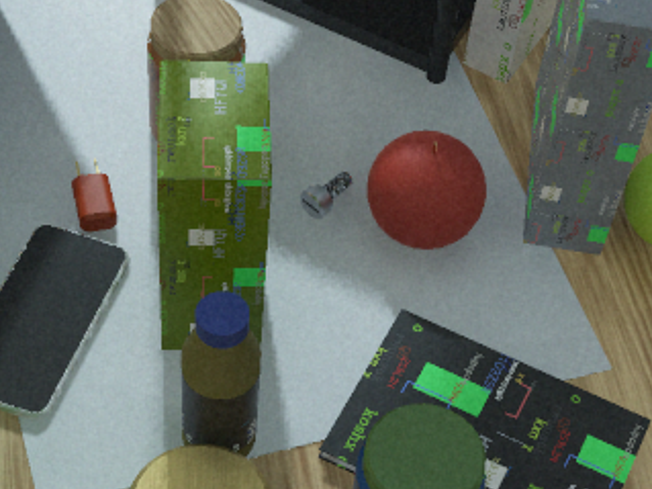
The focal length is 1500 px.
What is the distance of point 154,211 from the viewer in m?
1.047

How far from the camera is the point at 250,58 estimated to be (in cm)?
114.4

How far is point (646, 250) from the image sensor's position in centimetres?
105.9

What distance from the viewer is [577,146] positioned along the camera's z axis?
0.968 metres

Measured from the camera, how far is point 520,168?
1098 mm

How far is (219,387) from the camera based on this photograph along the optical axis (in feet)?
2.809

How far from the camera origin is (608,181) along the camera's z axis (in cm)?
99.0

